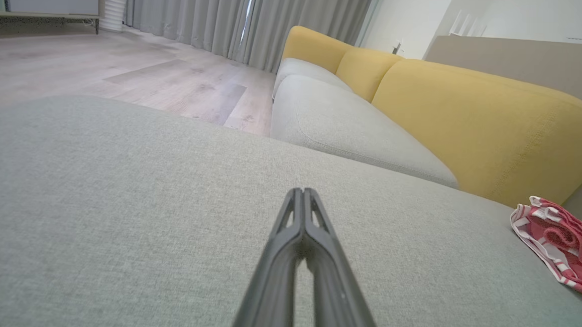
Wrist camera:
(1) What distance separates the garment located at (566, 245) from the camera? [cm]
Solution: Roughly 31.8 centimetres
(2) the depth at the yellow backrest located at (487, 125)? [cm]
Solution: Roughly 75.1 centimetres
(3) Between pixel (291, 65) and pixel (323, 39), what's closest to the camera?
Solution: Pixel (291, 65)
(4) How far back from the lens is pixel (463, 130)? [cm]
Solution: Roughly 83.5 centimetres
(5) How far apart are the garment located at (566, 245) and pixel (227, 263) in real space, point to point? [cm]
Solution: Roughly 47.3 centimetres
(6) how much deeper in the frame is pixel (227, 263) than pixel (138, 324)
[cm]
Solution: Roughly 4.7 centimetres
